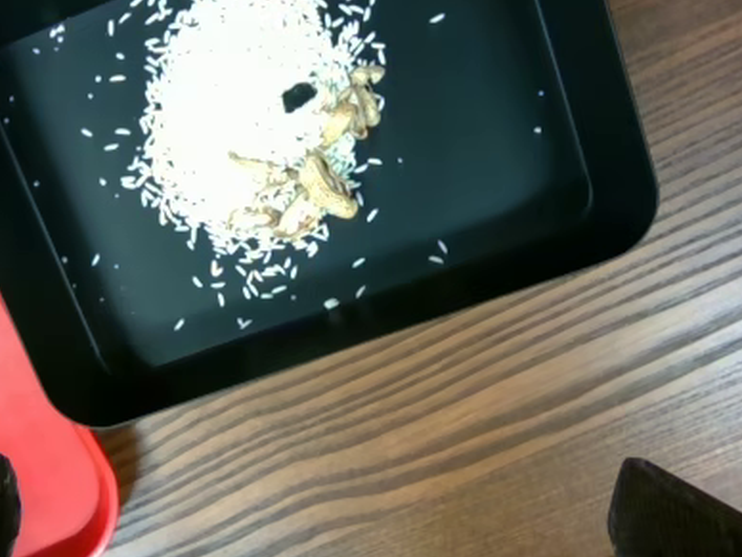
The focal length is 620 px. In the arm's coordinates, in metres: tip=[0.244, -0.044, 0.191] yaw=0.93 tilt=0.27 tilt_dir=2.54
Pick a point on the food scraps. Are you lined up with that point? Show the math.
Food scraps: pixel (253, 127)
Spot straight below the gripper: (321, 268)
Offset right in the image ≈ -0.030 m
Offset up in the image ≈ 0.064 m
Image right, in the arm's axes = (cos(yaw), sin(yaw)) = (cos(0.93), sin(0.93)) = (0.598, 0.802)
Image up, in the arm's axes = (-sin(yaw), cos(yaw)) = (-0.802, 0.598)
Move = offset right × image right + offset up × image up = -0.030 × (0.598, 0.802) + 0.064 × (-0.802, 0.598) = (-0.069, 0.014) m
Target = tip + move = (0.244, -0.044) + (-0.069, 0.014) = (0.175, -0.030) m
Length of the move = √((-0.069)² + 0.014²) = 0.070 m
Lined up (within 0.02 m)? 0.070 ≥ 0.02, so no
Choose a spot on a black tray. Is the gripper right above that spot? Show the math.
Black tray: pixel (568, 146)
Spot straight below the gripper: (321, 268)
Offset right in the image ≈ 0.111 m
Offset up in the image ≈ 0.055 m
Image right, in the arm's axes = (cos(yaw), sin(yaw)) = (cos(0.93), sin(0.93)) = (0.598, 0.802)
Image up, in the arm's axes = (-sin(yaw), cos(yaw)) = (-0.802, 0.598)
Move = offset right × image right + offset up × image up = 0.111 × (0.598, 0.802) + 0.055 × (-0.802, 0.598) = (0.022, 0.122) m
Target = tip + move = (0.244, -0.044) + (0.022, 0.122) = (0.266, 0.078) m
Length of the move = √(0.022² + 0.122²) = 0.124 m
Lined up (within 0.02 m)? 0.124 ≥ 0.02, so no
